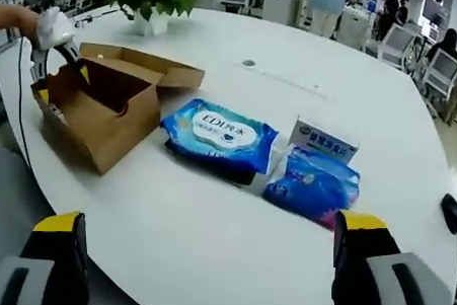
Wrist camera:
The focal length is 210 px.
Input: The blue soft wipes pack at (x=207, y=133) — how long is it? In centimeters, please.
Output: 17.4 centimeters or so.
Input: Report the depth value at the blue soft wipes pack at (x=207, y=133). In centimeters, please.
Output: It's about 33.1 centimeters away.
